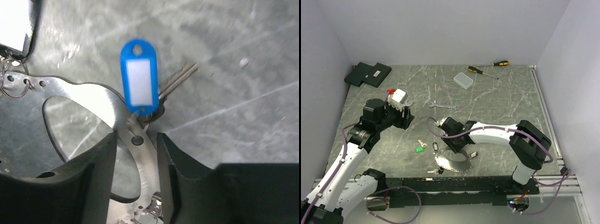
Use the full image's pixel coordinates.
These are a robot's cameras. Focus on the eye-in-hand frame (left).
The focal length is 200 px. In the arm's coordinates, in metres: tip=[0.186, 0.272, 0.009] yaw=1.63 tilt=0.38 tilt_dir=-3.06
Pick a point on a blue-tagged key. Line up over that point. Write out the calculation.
Blue-tagged key: at (139, 79)
Spot straight below the gripper: (136, 134)
Offset right in the image ≈ 0.003 m
Offset up in the image ≈ 0.045 m
Image right, in the arm's axes = (cos(yaw), sin(yaw)) = (cos(1.63), sin(1.63)) = (-0.059, 0.998)
Image up, in the arm's axes = (-sin(yaw), cos(yaw)) = (-0.998, -0.059)
Move = offset right × image right + offset up × image up = 0.003 × (-0.059, 0.998) + 0.045 × (-0.998, -0.059) = (-0.045, 0.000) m
New position = tip + move = (0.186, 0.272) + (-0.045, 0.000) = (0.141, 0.272) m
Distance to move = √((-0.045)² + 0.000²) = 0.045 m
Lined up before moving (within 0.02 m)? 0.045 ≥ 0.02, so no
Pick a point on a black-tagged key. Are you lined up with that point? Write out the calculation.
Black-tagged key: at (12, 23)
Spot straight below the gripper: (136, 134)
Offset right in the image ≈ -0.069 m
Offset up in the image ≈ 0.077 m
Image right, in the arm's axes = (cos(yaw), sin(yaw)) = (cos(1.63), sin(1.63)) = (-0.059, 0.998)
Image up, in the arm's axes = (-sin(yaw), cos(yaw)) = (-0.998, -0.059)
Move = offset right × image right + offset up × image up = -0.069 × (-0.059, 0.998) + 0.077 × (-0.998, -0.059) = (-0.073, -0.073) m
New position = tip + move = (0.186, 0.272) + (-0.073, -0.073) = (0.113, 0.199) m
Distance to move = √((-0.073)² + (-0.073)²) = 0.103 m
Lined up (within 0.02 m)? 0.103 ≥ 0.02, so no
